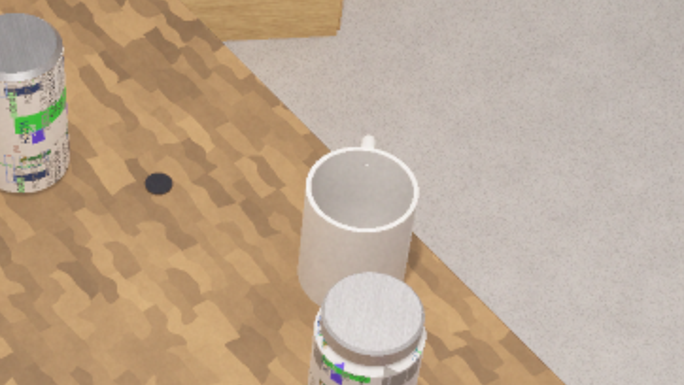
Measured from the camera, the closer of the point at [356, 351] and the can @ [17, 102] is the point at [356, 351].
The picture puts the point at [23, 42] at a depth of 46 in.
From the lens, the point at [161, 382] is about 45 in away.
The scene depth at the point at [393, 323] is 40 in.
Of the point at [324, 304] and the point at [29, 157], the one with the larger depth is the point at [29, 157].
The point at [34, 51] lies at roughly 46 in from the camera.
